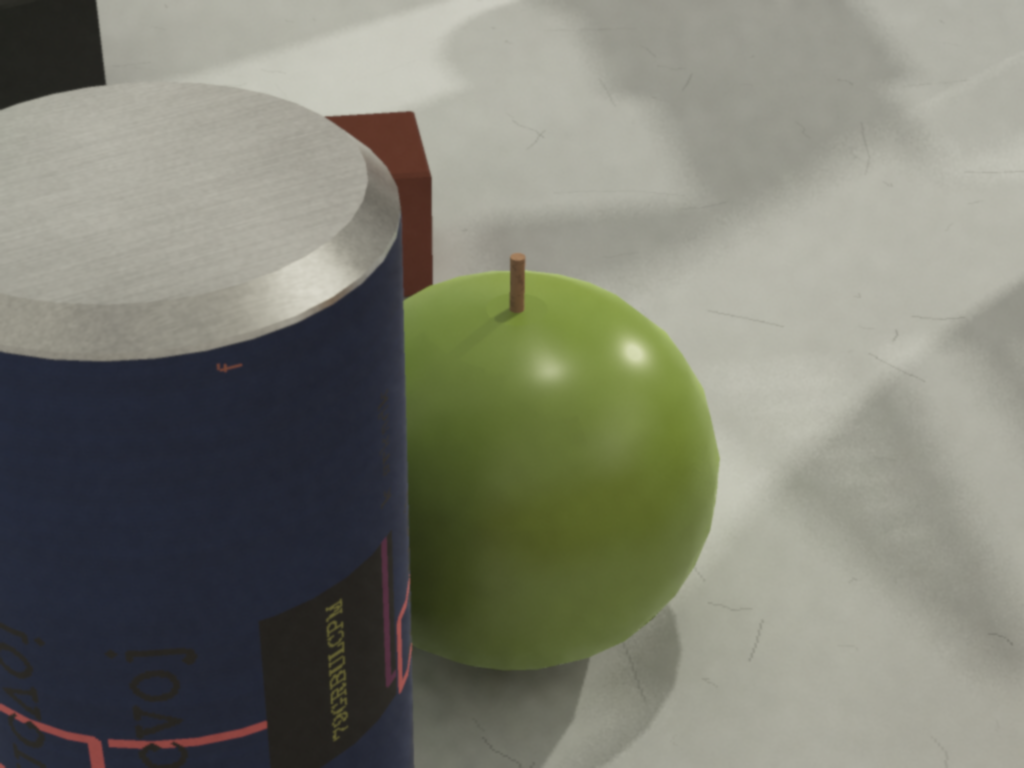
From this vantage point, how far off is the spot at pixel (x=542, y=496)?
306 millimetres
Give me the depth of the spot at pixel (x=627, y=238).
475 millimetres
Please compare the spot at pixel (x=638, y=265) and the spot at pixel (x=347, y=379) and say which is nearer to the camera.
The spot at pixel (x=347, y=379)
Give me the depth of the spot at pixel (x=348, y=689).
262 millimetres
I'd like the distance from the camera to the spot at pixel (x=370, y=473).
248 millimetres
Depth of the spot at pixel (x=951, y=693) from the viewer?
343 millimetres
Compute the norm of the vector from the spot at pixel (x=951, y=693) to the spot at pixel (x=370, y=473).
142 millimetres
